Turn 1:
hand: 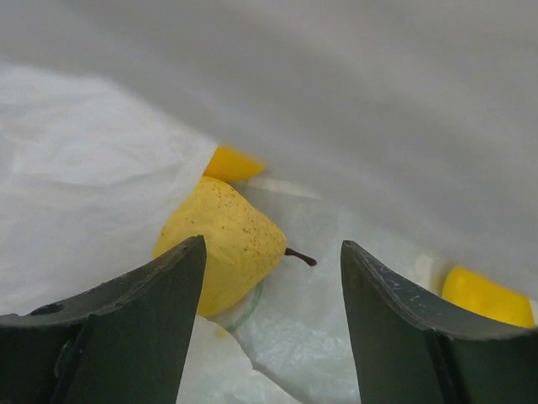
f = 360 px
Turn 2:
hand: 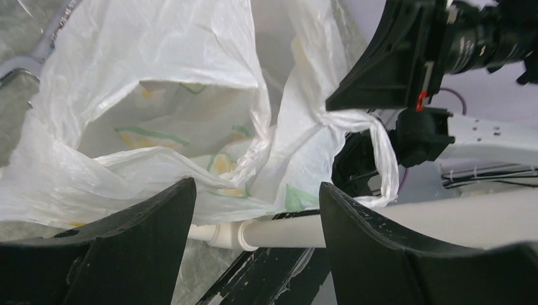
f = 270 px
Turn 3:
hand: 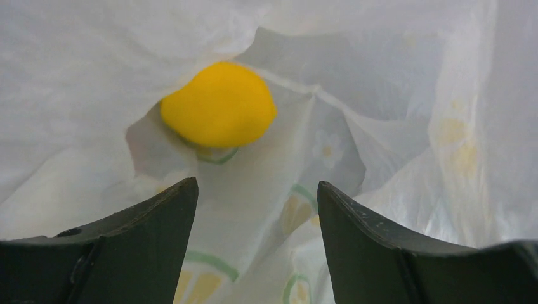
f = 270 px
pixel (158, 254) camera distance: 0.098 m.
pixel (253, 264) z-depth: 0.245 m.
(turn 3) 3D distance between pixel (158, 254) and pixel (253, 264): 0.162 m.
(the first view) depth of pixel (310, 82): 0.244 m.
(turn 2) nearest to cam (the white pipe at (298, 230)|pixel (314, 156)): The white pipe at (298, 230).
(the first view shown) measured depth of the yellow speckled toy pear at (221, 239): 0.174 m.
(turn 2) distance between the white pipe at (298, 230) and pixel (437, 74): 0.194 m.
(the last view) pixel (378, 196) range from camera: 0.300 m.
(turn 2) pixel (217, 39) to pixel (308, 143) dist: 0.167 m.
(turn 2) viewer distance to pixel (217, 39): 0.154 m.
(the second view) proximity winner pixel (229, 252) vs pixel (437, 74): Pixel (437, 74).
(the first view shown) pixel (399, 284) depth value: 0.094 m.
